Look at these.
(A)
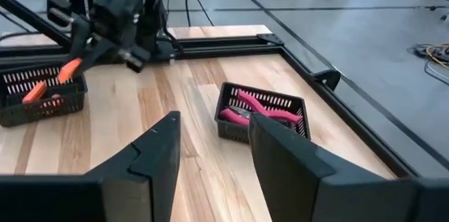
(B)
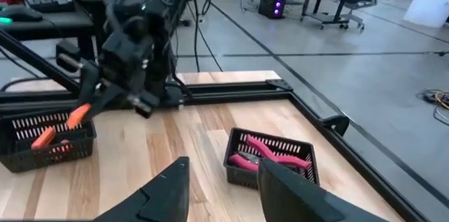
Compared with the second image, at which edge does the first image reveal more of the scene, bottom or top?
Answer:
bottom
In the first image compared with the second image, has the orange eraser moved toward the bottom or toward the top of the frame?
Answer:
toward the top
